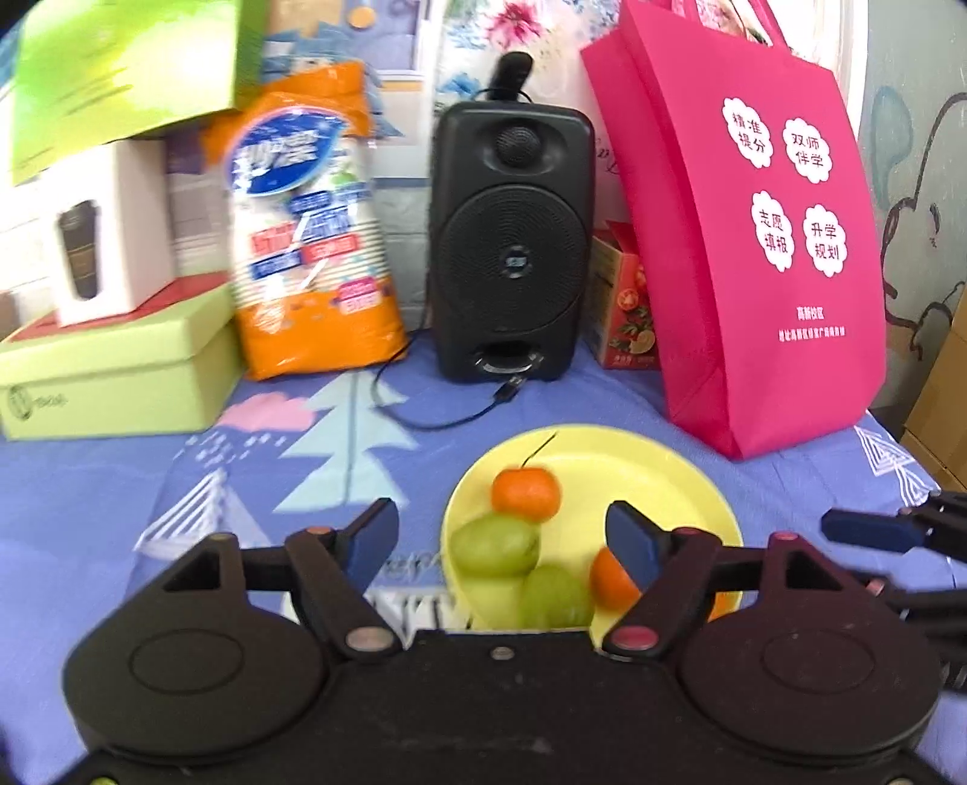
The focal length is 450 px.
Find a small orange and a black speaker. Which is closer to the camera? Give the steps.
Small orange: pixel (525, 491), depth: about 25.3 cm
Black speaker: pixel (512, 203), depth: about 30.6 cm
Comparison: 25.3 < 30.6
Closer to the camera: small orange
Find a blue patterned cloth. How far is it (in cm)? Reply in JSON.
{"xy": [300, 451], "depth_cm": 30.2}
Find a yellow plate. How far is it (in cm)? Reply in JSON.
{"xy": [599, 464], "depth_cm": 31.6}
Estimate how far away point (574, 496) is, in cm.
29.1
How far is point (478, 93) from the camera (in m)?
0.352
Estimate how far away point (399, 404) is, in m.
0.352
